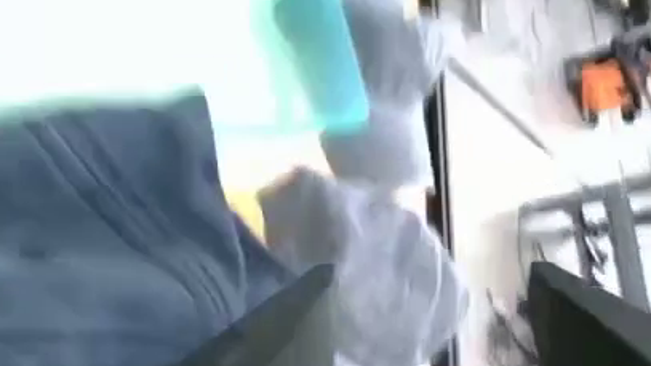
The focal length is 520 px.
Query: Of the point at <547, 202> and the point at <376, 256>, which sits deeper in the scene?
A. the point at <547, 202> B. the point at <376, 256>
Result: A
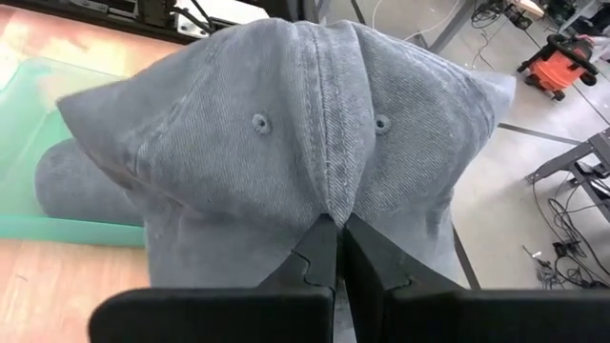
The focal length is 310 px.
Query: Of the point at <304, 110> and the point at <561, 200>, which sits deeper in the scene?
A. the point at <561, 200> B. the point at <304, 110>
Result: A
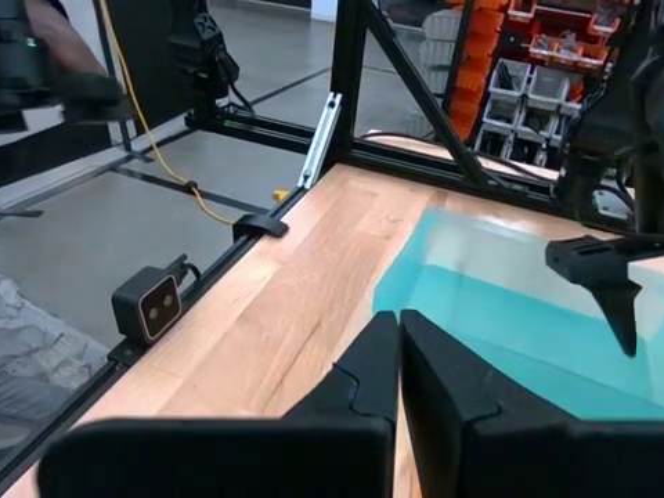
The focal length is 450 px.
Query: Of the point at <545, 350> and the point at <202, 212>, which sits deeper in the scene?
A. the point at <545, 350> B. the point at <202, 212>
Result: B
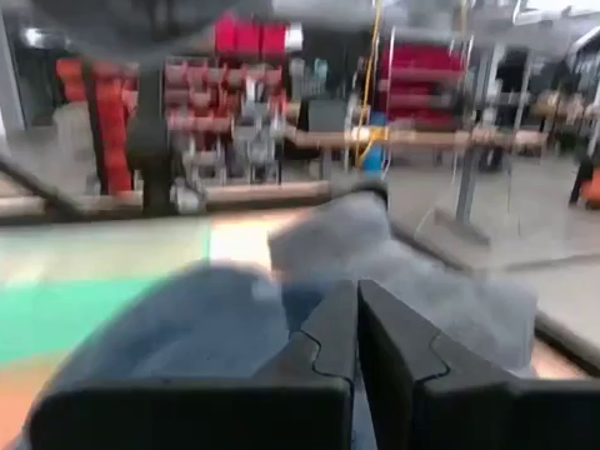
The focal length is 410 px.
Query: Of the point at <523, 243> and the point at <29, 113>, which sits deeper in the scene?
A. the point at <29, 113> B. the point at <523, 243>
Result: A
